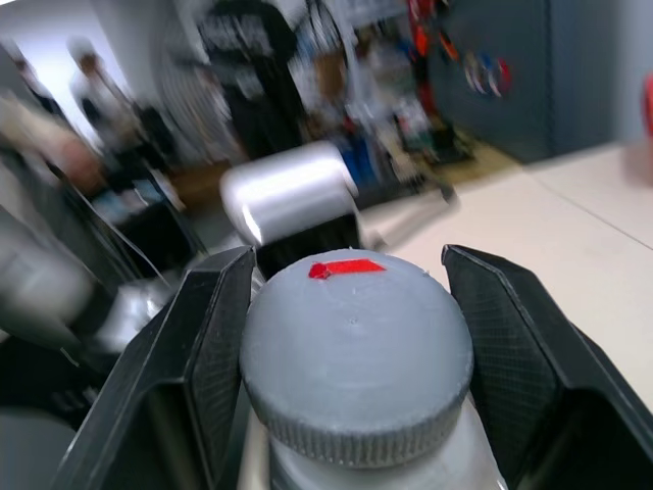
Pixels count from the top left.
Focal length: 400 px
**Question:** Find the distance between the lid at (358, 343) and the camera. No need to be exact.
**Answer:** Approximately 7 cm.

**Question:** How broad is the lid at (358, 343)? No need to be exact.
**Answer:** Approximately 4 cm.

